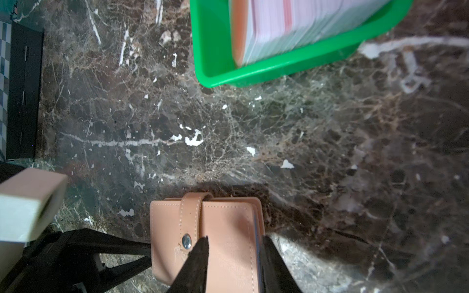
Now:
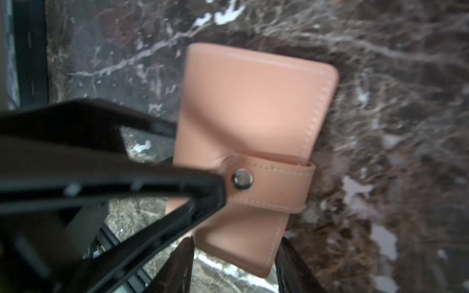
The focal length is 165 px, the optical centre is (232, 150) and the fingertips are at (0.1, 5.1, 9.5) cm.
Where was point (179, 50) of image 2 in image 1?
[160, 150]
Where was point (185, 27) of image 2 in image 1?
[164, 137]
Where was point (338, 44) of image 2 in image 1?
[255, 184]
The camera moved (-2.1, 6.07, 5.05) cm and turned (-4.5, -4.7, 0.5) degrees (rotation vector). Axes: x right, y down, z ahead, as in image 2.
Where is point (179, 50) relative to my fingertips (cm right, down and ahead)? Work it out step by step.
In image 1: (160, 150)
Lens distortion: small
With the camera's turn undone = (160, 150) rotated by (4.5, 4.7, -0.5) degrees = (175, 138)
Shift in y = 138 − 50 = 88 px
Pixels from centre = 138 − 150 = -12 px
Depth = (focal length × move down − pixels from centre × move ahead) ÷ shift = (165 × 6.07 − (-12) × 5.05) ÷ 88 = (1001.55 − (-60.6)) ÷ 88 = 1062.15 ÷ 88 = 12.1 cm
Right of the camera ≈ -3.8 cm
Down from the camera ≈ -7.0 cm
From the fingertips = (right, down, depth) − fingertips = (-3.8, -7.0, 12.1) − (0.1, 5.1, 9.5) = (-3.9, -12.1, 2.6) cm
Between the fingers? no
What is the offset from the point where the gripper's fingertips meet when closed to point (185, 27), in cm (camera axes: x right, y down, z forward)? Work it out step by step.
In image 1: (164, 137)
Lens distortion: small
With the camera's turn undone = (164, 137) rotated by (4.5, 4.7, -0.5) degrees = (179, 125)
Shift in y = 125 − 27 = 98 px
Pixels from centre = 125 − 150 = -25 px
Depth = (focal length × move down − pixels from centre × move ahead) ÷ shift = (165 × 6.07 − (-25) × 5.05) ÷ 98 = (1001.55 − (-126.25)) ÷ 98 = 1127.8 ÷ 98 = 11.5 cm
Right of the camera ≈ -3.2 cm
Down from the camera ≈ -8.1 cm
From the fingertips = (right, down, depth) − fingertips = (-3.2, -8.1, 11.5) − (0.1, 5.1, 9.5) = (-3.3, -13.2, 2.0) cm
Between the fingers? no
